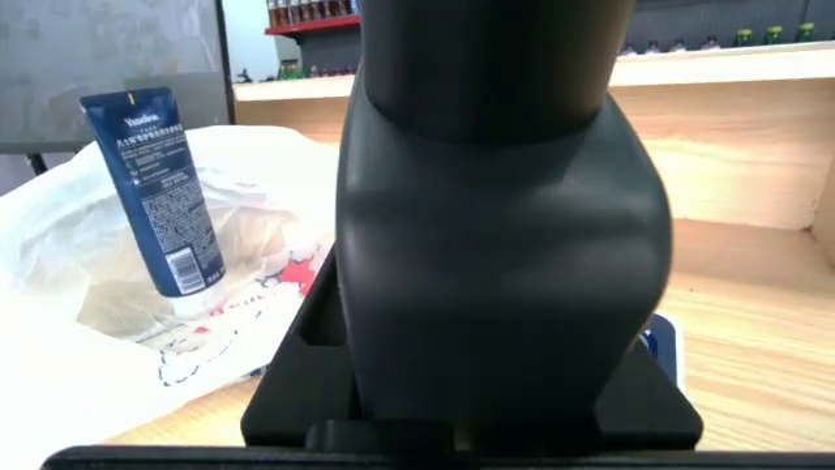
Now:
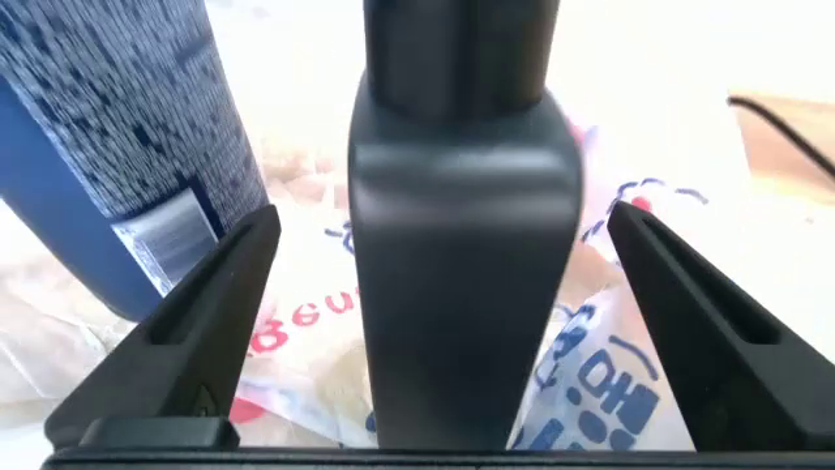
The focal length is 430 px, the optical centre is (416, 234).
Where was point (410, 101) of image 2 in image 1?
moved
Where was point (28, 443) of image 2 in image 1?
[131, 337]
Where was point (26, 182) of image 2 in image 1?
[151, 241]
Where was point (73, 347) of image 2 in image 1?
[150, 315]
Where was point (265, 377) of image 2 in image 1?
[213, 322]
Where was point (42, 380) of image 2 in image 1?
[138, 324]
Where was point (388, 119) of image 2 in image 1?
moved
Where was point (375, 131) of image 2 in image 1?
moved
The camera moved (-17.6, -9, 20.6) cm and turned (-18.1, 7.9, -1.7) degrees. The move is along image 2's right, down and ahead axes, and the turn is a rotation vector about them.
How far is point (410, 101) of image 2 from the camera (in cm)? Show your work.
Same point in image 1: it moved, so can't triangulate
Depth by eye ≈ 6.3 cm
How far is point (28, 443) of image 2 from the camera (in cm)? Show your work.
Same point in image 1: (131, 337)
Lens distortion: small
Without the rotation = (131, 337) rotated by (18.1, -7.9, 1.7) degrees = (43, 192)
Shift in y = 192 - 443 = -251 px
Pixels from centre = 192 - 234 = -42 px
Depth = (focal length * move down - pixels from centre * move ahead) / shift = (430 * (-9) - (-42) * 20.6) / (-251) = (-3870 - (-865.2)) / (-251) = -3004.8 / (-251) = 12.0 cm
